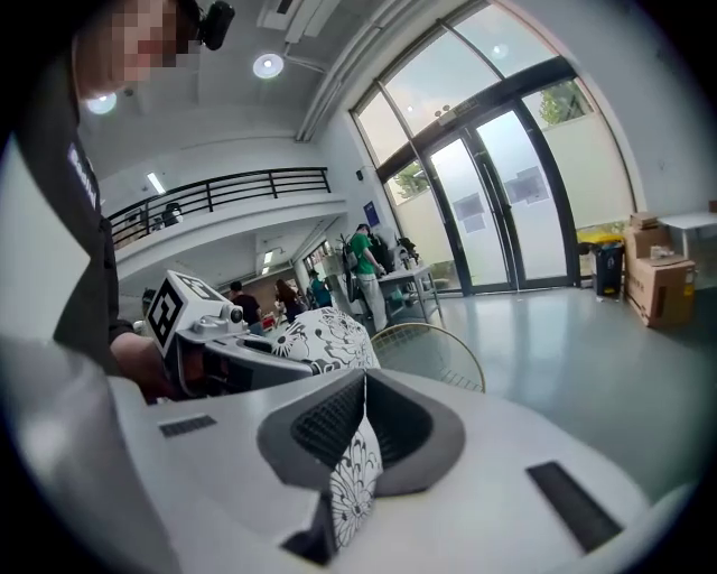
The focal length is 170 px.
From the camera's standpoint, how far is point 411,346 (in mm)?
1818

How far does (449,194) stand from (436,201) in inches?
8.90

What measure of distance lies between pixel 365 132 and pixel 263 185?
2312 millimetres

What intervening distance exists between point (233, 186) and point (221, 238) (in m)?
1.14

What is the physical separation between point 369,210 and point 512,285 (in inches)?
106.32

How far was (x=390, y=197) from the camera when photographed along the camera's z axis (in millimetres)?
2970

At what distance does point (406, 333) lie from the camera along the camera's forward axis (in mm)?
2148

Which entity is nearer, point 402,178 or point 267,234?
point 402,178

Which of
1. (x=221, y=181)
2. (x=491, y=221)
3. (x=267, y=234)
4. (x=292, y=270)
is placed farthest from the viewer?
(x=292, y=270)

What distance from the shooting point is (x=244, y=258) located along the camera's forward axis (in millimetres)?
4169

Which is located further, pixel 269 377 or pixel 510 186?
pixel 510 186

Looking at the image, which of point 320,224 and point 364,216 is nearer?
point 364,216

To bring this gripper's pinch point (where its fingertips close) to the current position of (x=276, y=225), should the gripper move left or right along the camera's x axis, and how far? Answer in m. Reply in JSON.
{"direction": "left", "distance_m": 1.579}

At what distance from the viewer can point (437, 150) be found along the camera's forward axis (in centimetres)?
202.7

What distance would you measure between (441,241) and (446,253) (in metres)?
0.22

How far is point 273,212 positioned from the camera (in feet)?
8.79

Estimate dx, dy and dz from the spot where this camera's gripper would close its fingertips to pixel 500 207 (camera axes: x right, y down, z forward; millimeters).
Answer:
(1771, -1064, 1624)

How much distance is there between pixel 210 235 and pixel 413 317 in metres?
3.41

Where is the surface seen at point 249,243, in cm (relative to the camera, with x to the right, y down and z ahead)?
(-267.2, -98.5, 346.3)

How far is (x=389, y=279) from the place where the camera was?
2.23 m

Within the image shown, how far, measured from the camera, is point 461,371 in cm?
119.3

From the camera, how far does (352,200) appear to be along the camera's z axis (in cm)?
329.1

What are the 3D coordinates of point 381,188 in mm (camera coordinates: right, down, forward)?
(330, -1818, 2913)

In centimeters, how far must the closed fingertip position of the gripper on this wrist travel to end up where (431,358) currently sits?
167.7

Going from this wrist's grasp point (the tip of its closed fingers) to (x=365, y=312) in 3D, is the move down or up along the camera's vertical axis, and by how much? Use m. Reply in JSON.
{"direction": "down", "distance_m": 0.489}

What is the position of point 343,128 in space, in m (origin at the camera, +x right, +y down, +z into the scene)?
(-0.422, -3.257, 2.744)

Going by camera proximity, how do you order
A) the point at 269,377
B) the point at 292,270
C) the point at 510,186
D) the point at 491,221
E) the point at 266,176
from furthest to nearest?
the point at 292,270, the point at 266,176, the point at 491,221, the point at 510,186, the point at 269,377
